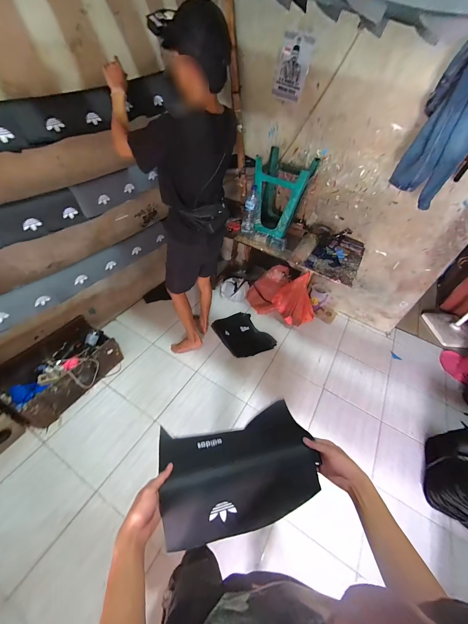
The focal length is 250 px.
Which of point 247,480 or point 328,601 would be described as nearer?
point 247,480

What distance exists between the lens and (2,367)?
150.1 centimetres

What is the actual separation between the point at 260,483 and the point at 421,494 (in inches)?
53.08

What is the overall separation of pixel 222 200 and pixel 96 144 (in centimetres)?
71.1

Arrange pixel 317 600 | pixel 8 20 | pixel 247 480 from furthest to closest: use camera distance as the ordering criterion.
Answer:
1. pixel 317 600
2. pixel 8 20
3. pixel 247 480

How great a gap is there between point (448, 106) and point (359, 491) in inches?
64.66

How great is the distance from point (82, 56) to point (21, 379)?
1746 mm

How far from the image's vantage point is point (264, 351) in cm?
190.4

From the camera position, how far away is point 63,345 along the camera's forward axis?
1.643 meters

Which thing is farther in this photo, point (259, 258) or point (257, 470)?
point (259, 258)

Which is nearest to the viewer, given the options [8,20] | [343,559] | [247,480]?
[247,480]

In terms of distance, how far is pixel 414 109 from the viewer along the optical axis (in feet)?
4.506

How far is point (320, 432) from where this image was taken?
155.6 centimetres

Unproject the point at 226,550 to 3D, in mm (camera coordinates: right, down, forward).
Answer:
(-35, 1087, 1130)

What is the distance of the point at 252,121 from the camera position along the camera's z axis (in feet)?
5.948

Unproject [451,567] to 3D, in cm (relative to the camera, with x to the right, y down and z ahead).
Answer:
(108.8, 127.7, 123.6)

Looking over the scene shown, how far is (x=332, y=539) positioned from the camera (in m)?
1.183

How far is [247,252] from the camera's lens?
7.875 feet

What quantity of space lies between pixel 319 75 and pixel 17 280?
6.726 ft

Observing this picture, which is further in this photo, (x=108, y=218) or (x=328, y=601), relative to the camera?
(x=108, y=218)

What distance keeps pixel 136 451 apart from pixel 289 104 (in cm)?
234.2

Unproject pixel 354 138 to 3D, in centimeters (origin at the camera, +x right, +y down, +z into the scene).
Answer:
(77.1, -111.3, 158.9)

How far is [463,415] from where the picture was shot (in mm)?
1666
